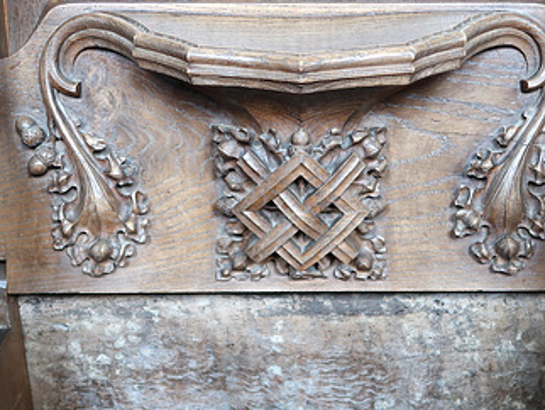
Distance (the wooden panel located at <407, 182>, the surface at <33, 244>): 38.3 centimeters.
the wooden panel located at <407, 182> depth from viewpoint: 111.1 centimeters.
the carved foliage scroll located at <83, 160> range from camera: 109.3 centimeters.
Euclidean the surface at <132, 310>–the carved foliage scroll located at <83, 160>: 16.4 centimeters.
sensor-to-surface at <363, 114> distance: 109.2 centimeters.
